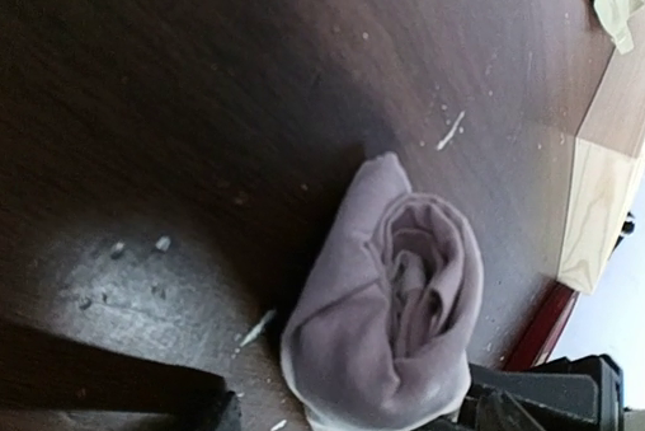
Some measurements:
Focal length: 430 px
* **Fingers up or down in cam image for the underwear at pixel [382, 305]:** Up.
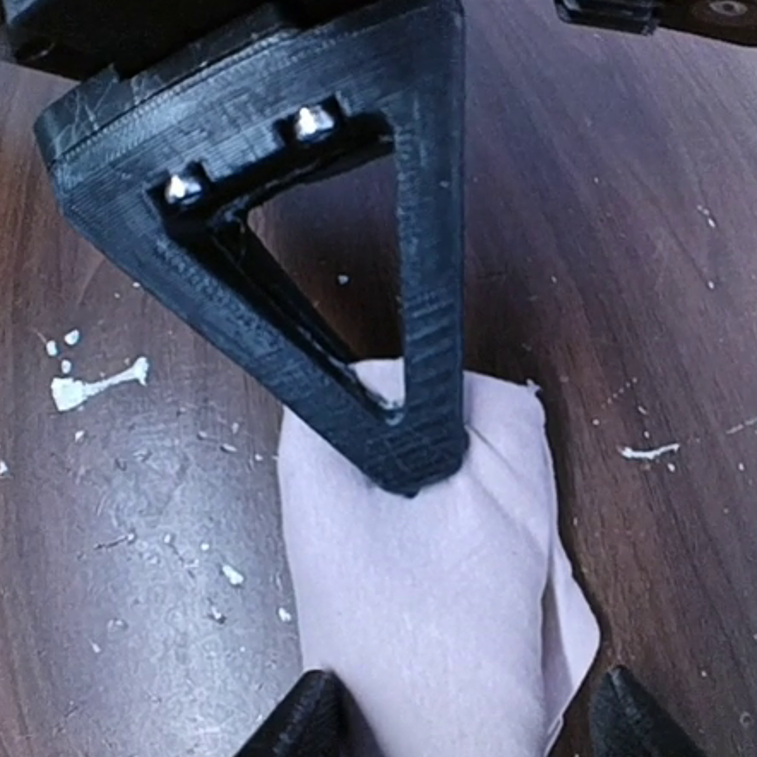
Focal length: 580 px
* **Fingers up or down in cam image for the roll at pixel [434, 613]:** Up.
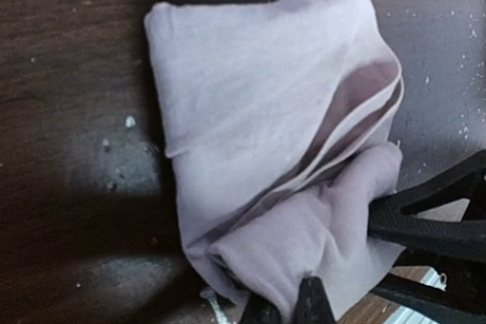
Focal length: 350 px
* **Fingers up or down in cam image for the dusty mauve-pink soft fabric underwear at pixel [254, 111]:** Up.
